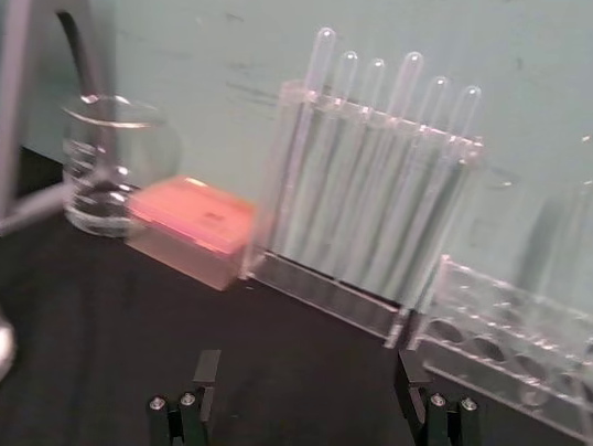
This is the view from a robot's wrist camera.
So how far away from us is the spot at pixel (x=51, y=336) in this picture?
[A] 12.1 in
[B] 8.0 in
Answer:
A
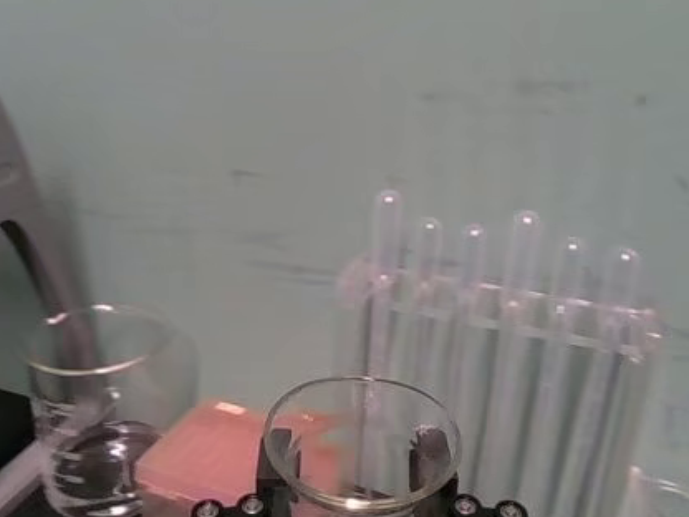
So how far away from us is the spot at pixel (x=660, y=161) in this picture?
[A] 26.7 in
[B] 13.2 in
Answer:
B
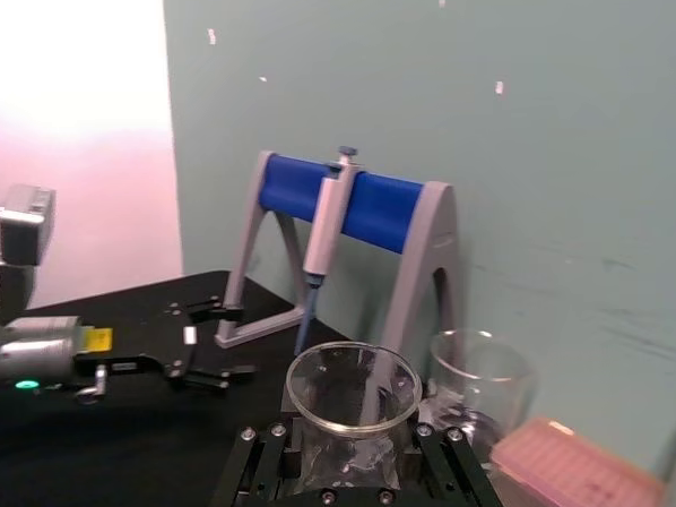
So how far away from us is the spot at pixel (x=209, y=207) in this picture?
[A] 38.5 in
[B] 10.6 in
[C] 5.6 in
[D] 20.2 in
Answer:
A
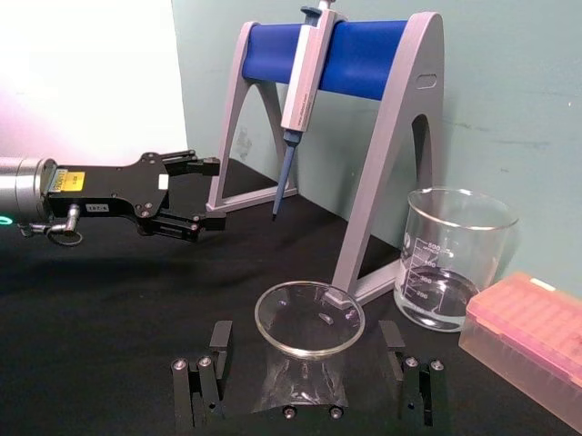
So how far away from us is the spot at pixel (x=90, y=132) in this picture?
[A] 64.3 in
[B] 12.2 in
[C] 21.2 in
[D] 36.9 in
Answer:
D
